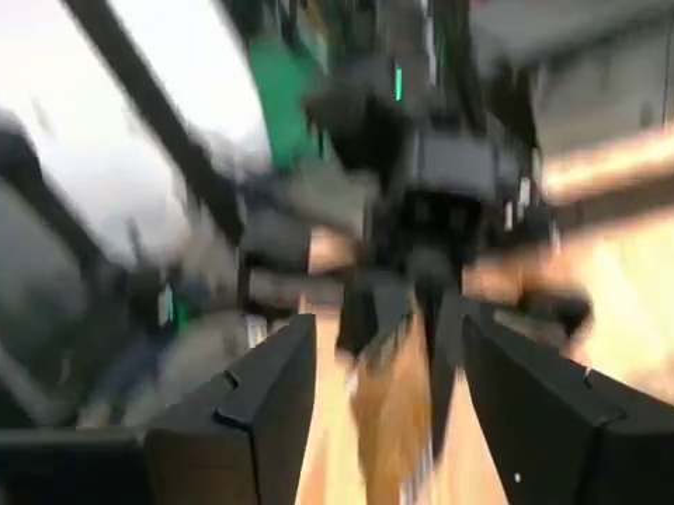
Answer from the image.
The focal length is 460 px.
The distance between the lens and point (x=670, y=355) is 40.0 cm.
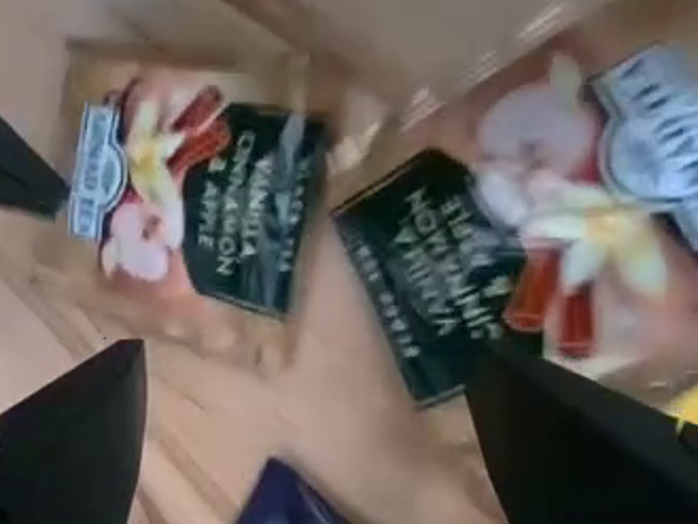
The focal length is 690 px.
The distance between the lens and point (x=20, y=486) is 5.8 cm.
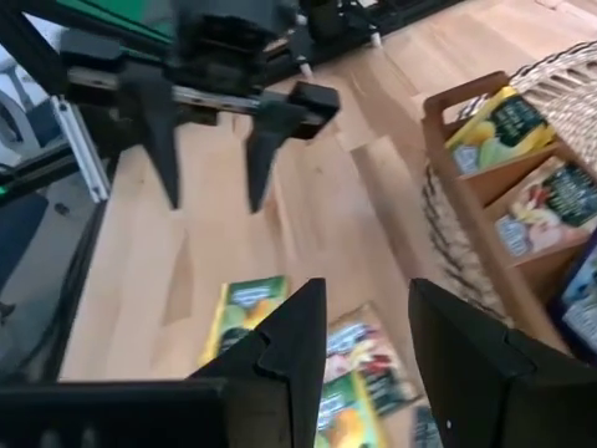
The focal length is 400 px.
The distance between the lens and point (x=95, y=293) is 43.5 cm.
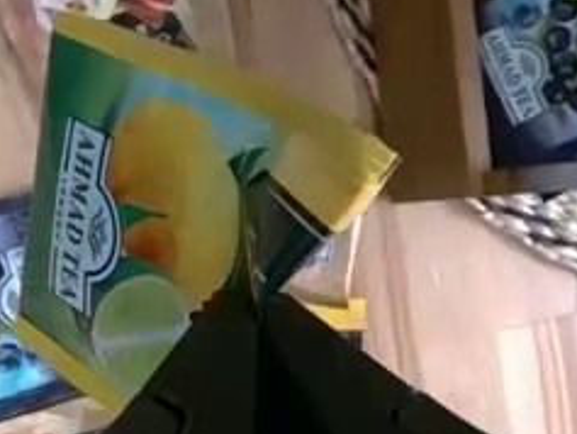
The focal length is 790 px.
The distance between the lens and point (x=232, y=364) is 8.1 cm.
